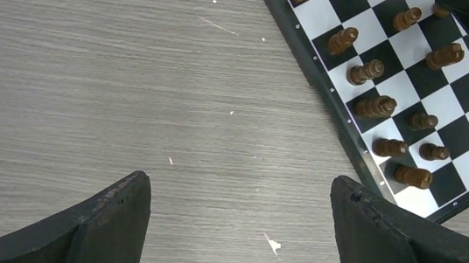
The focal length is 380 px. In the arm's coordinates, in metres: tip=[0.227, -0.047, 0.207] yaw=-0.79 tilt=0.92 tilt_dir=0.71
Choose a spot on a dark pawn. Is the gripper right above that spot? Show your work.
Dark pawn: pixel (386, 148)
Going straight down, the gripper lands at: (221, 164)
Offset right in the picture: about 0.136 m
Offset up in the picture: about 0.014 m
Picture right, in the arm's axes = (cos(yaw), sin(yaw)) = (cos(-0.79), sin(-0.79)) = (0.704, -0.710)
Picture up, in the arm's axes = (-sin(yaw), cos(yaw)) = (0.710, 0.704)
Move = offset right * picture right + offset up * picture up = 0.136 * (0.704, -0.710) + 0.014 * (0.710, 0.704) = (0.106, -0.087) m
Goal = tip + move = (0.227, -0.047) + (0.106, -0.087) = (0.333, -0.134) m
Length of the move = sqrt(0.106^2 + (-0.087)^2) = 0.137 m
Lined up (within 0.02 m)? 0.137 >= 0.02, so no
